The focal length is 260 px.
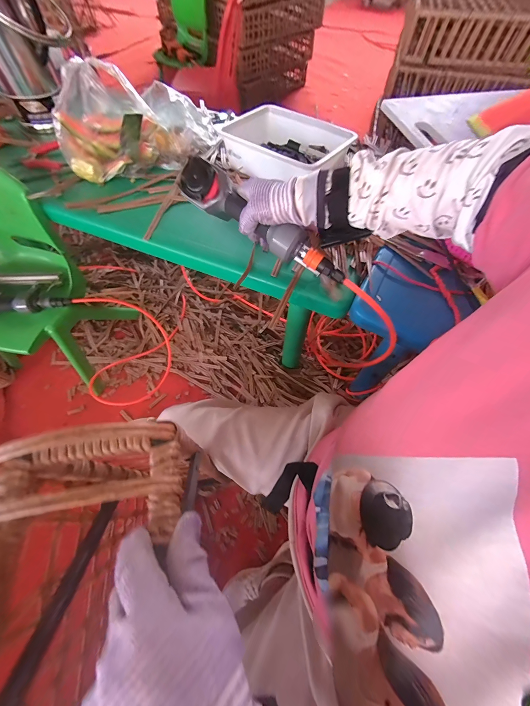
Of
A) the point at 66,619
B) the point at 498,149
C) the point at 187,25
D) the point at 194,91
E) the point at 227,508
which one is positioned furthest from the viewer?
the point at 187,25

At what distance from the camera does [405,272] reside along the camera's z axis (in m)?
0.491

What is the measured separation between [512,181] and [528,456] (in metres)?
0.209

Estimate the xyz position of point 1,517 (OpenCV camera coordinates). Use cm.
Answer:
(-18.0, 11.2, 18.0)

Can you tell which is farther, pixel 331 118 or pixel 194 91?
pixel 331 118

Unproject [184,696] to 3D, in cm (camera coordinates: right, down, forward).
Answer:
(-3.4, 14.7, 11.3)

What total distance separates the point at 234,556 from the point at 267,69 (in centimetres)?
274.1

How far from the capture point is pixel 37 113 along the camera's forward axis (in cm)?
70.1

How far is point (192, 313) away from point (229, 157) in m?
0.517

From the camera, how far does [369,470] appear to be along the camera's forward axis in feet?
0.681

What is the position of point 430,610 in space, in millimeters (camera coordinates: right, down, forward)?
(89, 139, 142)

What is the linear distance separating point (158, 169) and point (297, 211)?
1.767 ft

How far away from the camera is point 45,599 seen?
23.9cm

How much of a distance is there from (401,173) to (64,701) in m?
0.600

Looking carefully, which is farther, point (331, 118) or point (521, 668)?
point (331, 118)

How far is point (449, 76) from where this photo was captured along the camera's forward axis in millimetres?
1116

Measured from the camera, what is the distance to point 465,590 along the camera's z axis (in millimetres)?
131

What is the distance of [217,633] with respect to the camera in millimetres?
136

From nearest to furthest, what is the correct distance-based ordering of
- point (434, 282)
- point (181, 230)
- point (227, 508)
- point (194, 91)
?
1. point (434, 282)
2. point (181, 230)
3. point (227, 508)
4. point (194, 91)

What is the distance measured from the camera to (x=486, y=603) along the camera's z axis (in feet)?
0.407

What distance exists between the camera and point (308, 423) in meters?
0.436

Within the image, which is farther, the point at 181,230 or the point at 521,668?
the point at 181,230

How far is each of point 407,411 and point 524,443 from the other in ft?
0.237
